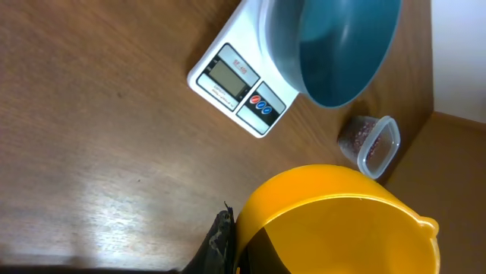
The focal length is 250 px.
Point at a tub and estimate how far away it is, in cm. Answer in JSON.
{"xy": [380, 148], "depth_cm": 59.1}
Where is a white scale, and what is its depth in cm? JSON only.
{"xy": [228, 76], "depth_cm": 28.4}
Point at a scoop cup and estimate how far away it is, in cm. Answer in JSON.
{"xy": [341, 221], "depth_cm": 9.3}
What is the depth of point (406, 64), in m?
0.604
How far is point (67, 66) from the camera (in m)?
0.206
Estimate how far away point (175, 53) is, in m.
0.256
